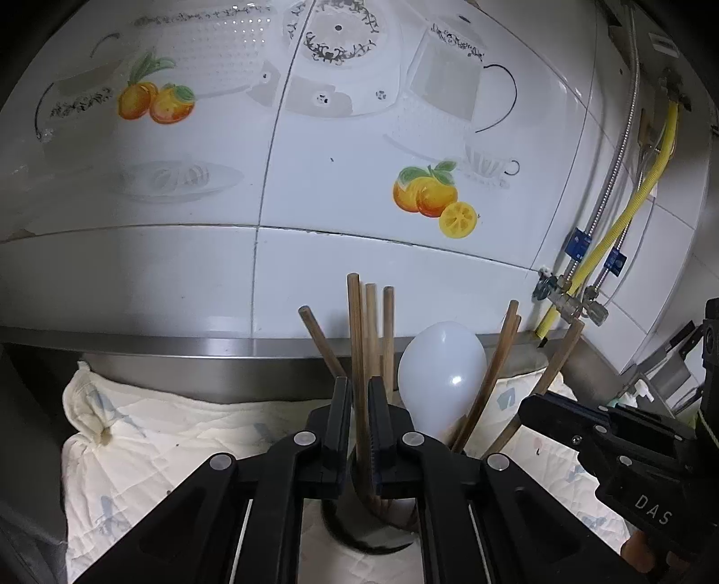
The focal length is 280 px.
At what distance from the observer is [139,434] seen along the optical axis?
21.1cm

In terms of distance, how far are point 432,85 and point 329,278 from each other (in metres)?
0.19

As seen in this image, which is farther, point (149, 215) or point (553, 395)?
point (149, 215)

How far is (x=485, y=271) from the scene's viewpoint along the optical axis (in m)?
0.30

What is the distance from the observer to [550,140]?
0.686 feet

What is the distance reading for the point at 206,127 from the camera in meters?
0.13

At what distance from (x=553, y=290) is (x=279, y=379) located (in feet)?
1.25

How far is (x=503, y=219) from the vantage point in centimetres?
25.8

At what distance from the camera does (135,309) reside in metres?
0.19

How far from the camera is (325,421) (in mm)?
95

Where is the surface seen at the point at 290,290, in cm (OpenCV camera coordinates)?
(-6.1, -1.8, 23.5)

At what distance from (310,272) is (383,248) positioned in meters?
0.07

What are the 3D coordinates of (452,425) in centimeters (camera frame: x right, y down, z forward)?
(7.4, 9.2, 20.2)

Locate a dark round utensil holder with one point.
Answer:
[369,529]

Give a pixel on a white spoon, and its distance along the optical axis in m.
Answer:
(443,377), 0.212 m

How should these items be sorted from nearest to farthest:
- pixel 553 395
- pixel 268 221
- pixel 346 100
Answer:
pixel 553 395 < pixel 346 100 < pixel 268 221

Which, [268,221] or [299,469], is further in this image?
[268,221]

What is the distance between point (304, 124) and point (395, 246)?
0.428 feet

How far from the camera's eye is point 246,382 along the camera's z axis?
0.799ft
